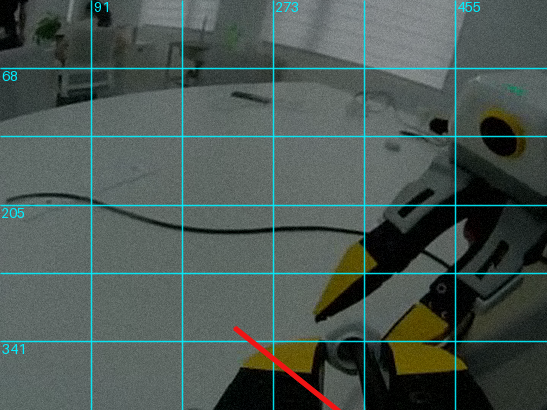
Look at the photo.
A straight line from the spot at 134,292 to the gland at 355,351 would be 32 centimeters long.
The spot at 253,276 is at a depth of 41 centimeters.
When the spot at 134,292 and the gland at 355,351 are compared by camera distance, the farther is the spot at 134,292.
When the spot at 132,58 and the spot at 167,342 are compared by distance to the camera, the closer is the spot at 167,342.
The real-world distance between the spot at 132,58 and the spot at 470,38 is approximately 330 centimeters.
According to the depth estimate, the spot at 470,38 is 176 centimeters from the camera.
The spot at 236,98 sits 129 centimeters from the camera.
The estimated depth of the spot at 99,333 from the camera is 29 centimeters.
